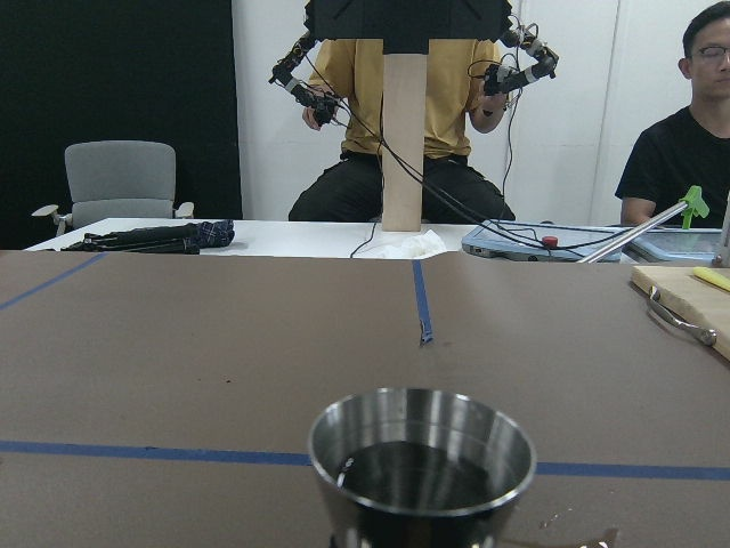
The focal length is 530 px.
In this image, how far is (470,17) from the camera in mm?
1118

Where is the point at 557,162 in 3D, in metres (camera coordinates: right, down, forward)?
(0.886, -0.529, 2.454)

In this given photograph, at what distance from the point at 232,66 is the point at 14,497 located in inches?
85.56

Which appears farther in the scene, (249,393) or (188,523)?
(249,393)

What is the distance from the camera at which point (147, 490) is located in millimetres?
268

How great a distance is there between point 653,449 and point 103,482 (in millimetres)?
301

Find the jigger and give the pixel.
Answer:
(422,456)

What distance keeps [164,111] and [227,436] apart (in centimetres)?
218.5

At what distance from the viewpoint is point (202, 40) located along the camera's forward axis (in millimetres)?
2129

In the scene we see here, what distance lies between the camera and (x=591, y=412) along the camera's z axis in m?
0.339

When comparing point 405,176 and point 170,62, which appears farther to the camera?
point 170,62

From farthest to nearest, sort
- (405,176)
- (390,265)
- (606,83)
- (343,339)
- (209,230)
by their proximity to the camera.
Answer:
(606,83)
(405,176)
(209,230)
(390,265)
(343,339)

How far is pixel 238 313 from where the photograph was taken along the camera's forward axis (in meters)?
0.497

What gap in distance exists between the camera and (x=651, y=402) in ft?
1.149

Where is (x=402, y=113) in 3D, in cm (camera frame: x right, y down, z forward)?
(8.2, -36.7, 119.3)

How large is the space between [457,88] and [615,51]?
1188 millimetres

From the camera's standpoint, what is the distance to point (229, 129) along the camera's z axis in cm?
225.2

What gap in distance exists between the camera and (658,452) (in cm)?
30.0
